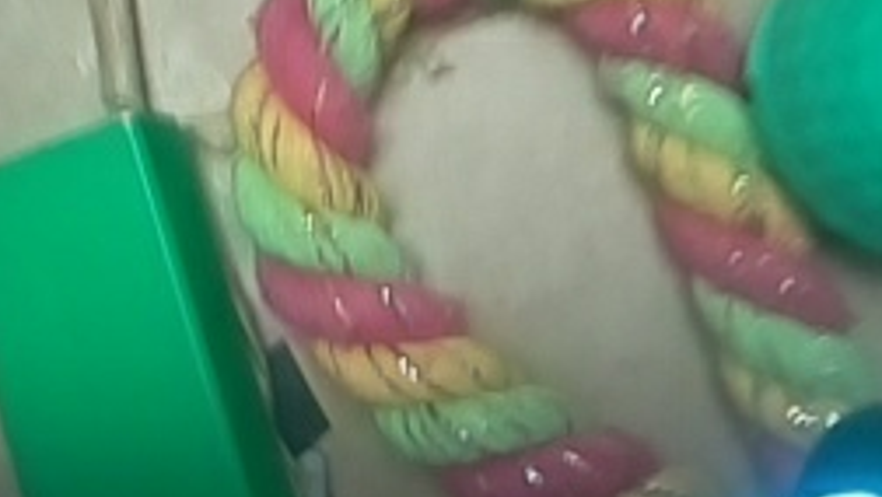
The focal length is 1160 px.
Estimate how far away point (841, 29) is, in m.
0.124
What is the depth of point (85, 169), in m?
0.140
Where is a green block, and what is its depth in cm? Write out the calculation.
Location: (120, 351)
Edge pixels: (1, 423), (254, 352)
Size in pixels = sqrt((254 - 1)^2 + (423 - 352)^2) = 263 px
Actual size: about 3.2 cm
Depth = focal length * actual size / size in pixels = 1160 * 3.2 / 263 = 14.1 cm
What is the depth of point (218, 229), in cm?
15.8
